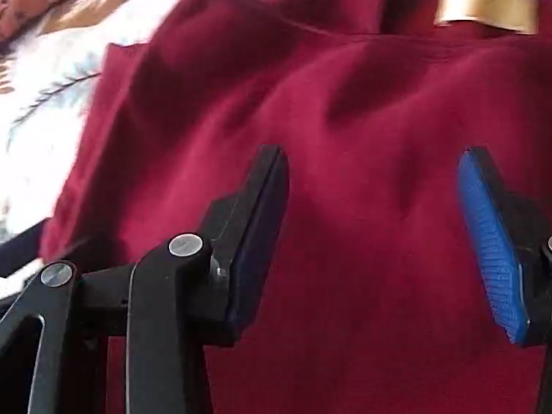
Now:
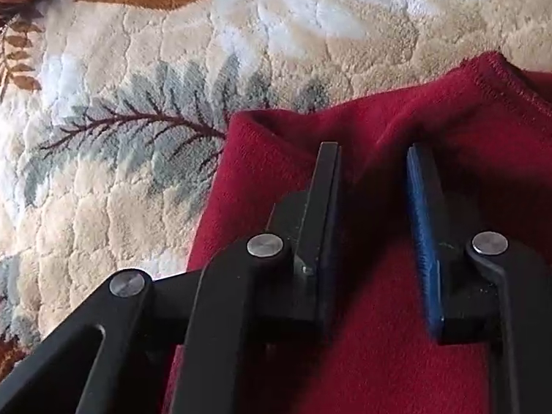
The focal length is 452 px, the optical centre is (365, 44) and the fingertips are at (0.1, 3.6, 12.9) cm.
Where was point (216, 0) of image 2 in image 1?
[118, 12]
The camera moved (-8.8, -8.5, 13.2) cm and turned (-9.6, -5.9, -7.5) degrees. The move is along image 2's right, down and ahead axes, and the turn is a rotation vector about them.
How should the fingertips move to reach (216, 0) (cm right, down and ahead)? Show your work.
In image 1: (118, 12)
Lens distortion: too large to triangulate
Depth ≈ 20.9 cm
Right of the camera ≈ -7.2 cm
Down from the camera ≈ -2.1 cm
Offset = (right, down, depth) − fingertips = (-7.2, -2.1, 20.9) − (0.1, 3.6, 12.9) = (-7.3, -5.7, 8.0) cm
Between the fingers? no
